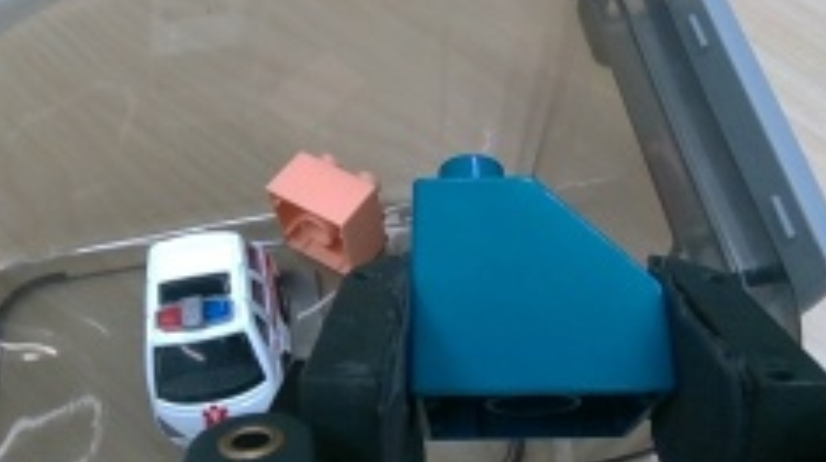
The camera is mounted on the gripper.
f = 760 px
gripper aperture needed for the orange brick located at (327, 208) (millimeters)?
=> 44 millimeters
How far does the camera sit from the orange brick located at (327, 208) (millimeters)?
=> 248 millimeters
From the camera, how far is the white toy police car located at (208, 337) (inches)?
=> 8.6 inches
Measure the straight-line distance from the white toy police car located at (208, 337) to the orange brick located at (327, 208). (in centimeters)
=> 5.7 centimeters
